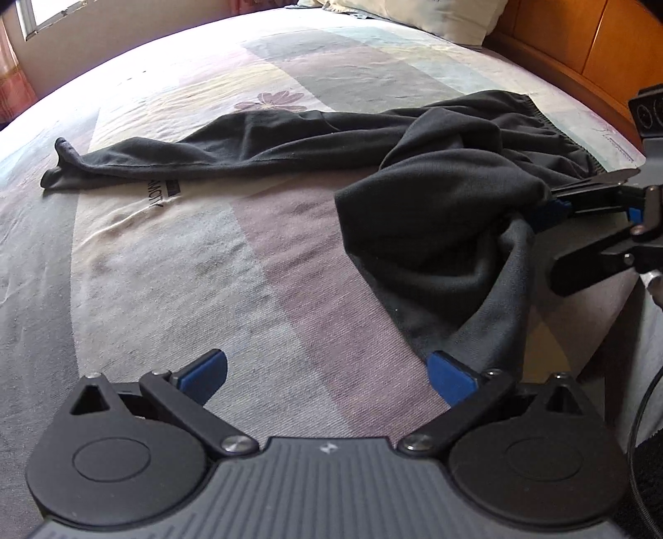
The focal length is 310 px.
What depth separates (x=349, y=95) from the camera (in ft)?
1.262

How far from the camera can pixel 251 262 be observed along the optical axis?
0.752 feet

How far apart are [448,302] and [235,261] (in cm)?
15.7

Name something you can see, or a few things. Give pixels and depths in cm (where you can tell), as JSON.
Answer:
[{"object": "headboard", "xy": [580, 50]}, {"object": "patterned bedspread", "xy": [166, 257], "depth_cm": 23.0}]

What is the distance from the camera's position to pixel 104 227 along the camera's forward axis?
0.249 m

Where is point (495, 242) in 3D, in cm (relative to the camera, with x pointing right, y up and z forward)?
(11.3, 2.5, 18.6)

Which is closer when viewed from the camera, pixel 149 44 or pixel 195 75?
pixel 195 75

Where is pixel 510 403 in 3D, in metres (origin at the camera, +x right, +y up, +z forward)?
(0.059, -0.040, 0.081)

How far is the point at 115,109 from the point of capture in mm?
416

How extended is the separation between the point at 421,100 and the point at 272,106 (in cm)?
21.6

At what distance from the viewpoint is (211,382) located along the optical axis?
122mm

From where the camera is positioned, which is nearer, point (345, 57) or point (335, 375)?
point (335, 375)

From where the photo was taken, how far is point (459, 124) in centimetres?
22.9

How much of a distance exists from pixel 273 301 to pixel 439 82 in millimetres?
487

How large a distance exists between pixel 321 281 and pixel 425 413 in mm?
115

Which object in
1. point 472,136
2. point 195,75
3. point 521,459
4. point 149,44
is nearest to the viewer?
point 521,459

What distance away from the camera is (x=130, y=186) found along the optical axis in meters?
0.283

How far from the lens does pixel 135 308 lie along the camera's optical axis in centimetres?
20.5
